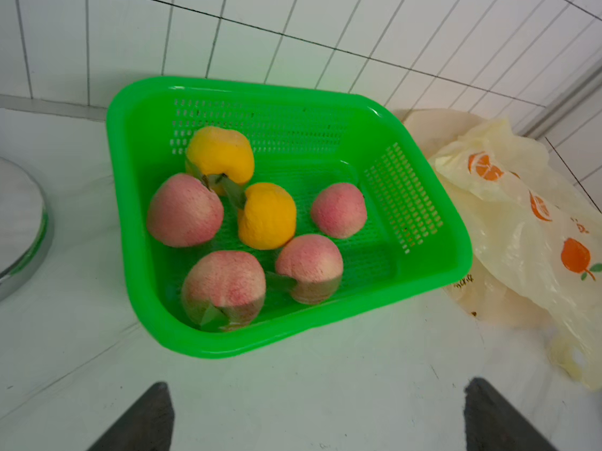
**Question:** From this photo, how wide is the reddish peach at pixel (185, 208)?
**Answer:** 6.5 cm.

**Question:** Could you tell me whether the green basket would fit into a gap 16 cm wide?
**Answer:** No.

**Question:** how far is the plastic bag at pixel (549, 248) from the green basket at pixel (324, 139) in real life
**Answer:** 31.6 cm.

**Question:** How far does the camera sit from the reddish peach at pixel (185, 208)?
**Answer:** 32.8 cm.

